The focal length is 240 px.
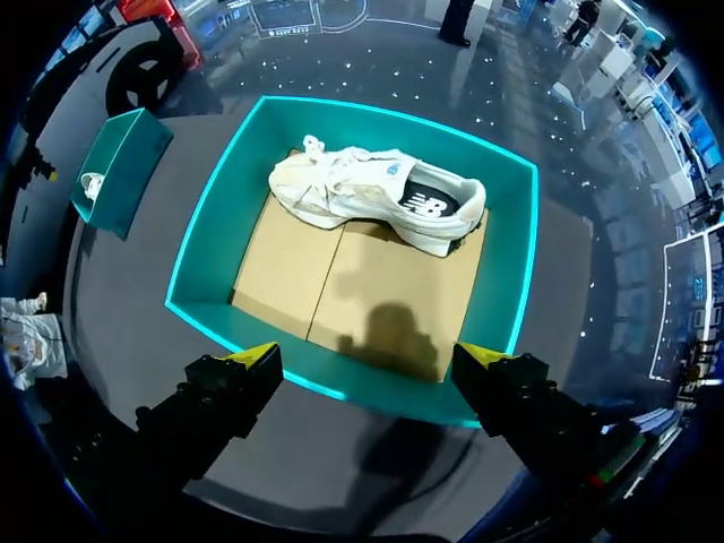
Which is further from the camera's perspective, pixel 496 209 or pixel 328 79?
pixel 328 79

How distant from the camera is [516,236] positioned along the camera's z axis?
240mm

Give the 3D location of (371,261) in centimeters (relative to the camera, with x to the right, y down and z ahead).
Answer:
(0.6, 0.2, 34.1)

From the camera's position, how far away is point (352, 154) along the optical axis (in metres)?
0.260

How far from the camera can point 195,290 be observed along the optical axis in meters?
0.248

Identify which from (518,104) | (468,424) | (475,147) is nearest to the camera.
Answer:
(468,424)

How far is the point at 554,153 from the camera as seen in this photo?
381 millimetres

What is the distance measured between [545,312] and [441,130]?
341 mm

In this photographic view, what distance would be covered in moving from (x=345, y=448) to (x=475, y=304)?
11.90 inches

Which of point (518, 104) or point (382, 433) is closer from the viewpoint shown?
point (382, 433)

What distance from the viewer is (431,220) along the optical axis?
0.832ft

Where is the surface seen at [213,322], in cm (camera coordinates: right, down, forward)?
(-17.4, 7.1, 22.4)

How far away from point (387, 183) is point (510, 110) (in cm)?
45.1

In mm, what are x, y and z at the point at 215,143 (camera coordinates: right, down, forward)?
(-332, -257, 402)

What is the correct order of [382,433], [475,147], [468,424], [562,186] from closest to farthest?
[468,424], [475,147], [382,433], [562,186]

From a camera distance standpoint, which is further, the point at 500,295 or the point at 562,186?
the point at 562,186

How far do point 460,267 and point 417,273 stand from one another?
0.067 m

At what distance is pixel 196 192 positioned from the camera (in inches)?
15.05

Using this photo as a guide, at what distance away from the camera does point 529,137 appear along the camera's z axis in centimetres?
38.8

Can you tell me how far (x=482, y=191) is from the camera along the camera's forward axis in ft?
0.750

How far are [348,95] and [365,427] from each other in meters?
0.606

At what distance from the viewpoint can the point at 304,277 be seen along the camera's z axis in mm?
340

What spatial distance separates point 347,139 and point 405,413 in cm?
33.9
